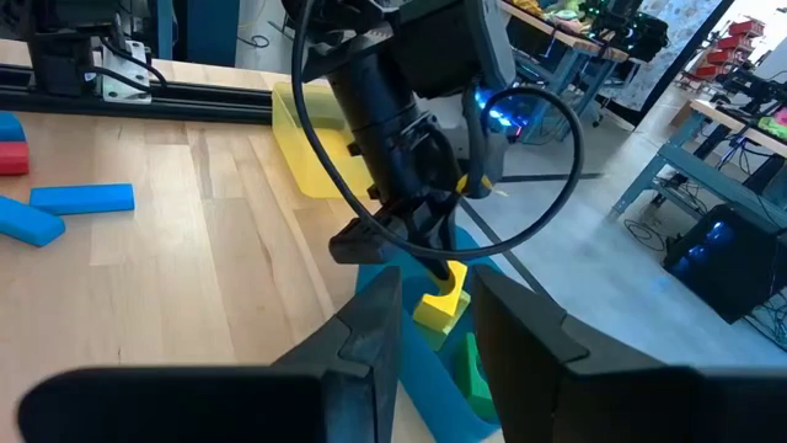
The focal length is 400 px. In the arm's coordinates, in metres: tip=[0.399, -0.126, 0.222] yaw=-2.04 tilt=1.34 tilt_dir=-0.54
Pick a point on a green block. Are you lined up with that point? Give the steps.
Green block: pixel (469, 379)
Going straight down, the gripper lands: below the image
Offset right in the image ≈ 0.114 m
Offset up in the image ≈ 0.117 m
Image right, in the arm's axes = (cos(yaw), sin(yaw)) = (cos(-2.04), sin(-2.04)) = (-0.452, -0.892)
Image up, in the arm's axes = (-sin(yaw), cos(yaw)) = (0.892, -0.452)
Move = offset right × image right + offset up × image up = 0.114 × (-0.452, -0.892) + 0.117 × (0.892, -0.452) = (0.053, -0.155) m
Target = tip + move = (0.399, -0.126) + (0.053, -0.155) = (0.452, -0.281) m
Length of the move = √(0.053² + (-0.155)²) = 0.164 m
Lined up (within 0.02 m)? 0.164 ≥ 0.02, so no
